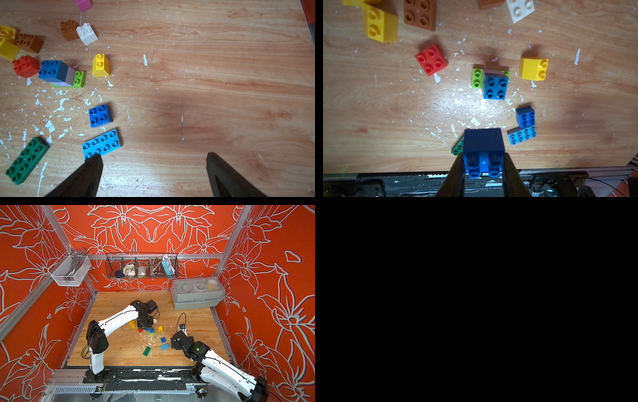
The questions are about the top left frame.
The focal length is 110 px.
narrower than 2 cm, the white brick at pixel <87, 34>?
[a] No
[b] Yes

a

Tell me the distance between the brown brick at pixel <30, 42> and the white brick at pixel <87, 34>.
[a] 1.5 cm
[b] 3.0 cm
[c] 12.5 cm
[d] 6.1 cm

c

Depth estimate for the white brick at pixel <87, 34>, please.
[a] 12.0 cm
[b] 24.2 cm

b

